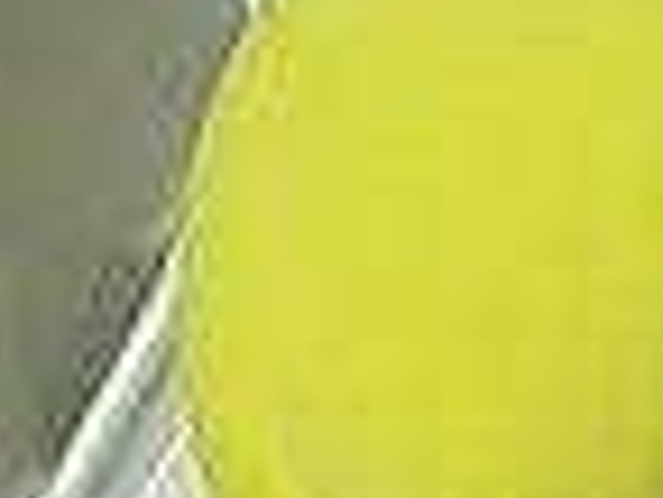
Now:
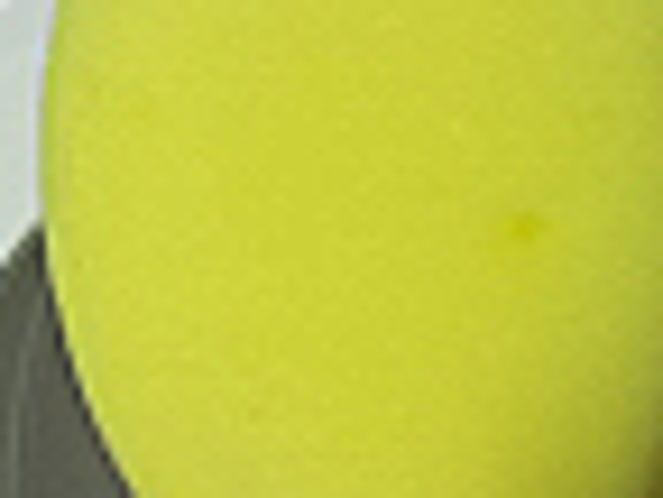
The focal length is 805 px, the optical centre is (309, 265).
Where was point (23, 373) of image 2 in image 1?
hidden
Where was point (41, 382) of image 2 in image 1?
hidden
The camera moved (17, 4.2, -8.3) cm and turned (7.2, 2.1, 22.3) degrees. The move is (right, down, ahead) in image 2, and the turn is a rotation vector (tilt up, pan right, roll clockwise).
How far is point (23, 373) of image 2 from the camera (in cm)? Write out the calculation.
Same point in image 1: hidden, so can't triangulate
Depth by eye: about 34.9 cm
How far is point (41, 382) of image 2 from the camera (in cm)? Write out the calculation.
Same point in image 1: hidden, so can't triangulate
Depth by eye: about 35.5 cm
